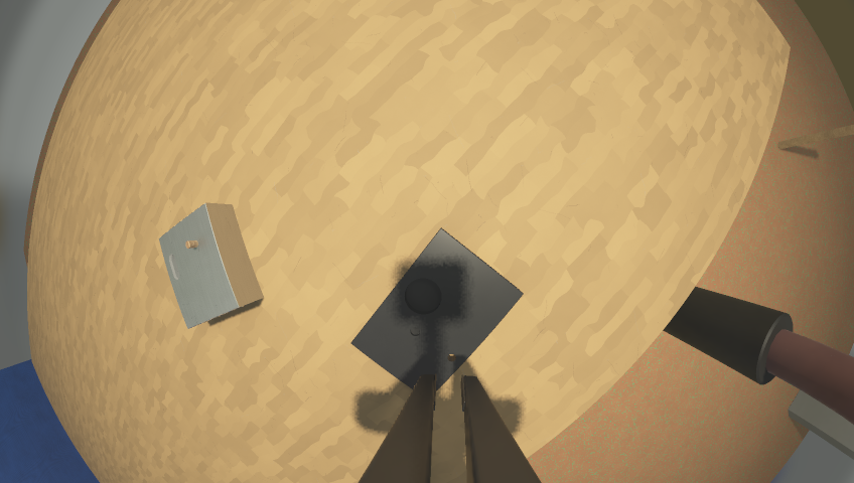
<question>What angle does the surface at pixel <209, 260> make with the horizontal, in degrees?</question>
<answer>0</answer>
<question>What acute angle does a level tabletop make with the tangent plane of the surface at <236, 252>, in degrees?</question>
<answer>90</answer>
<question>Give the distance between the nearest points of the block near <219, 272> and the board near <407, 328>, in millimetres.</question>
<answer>86</answer>
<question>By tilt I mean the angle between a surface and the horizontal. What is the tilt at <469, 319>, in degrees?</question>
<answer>0</answer>
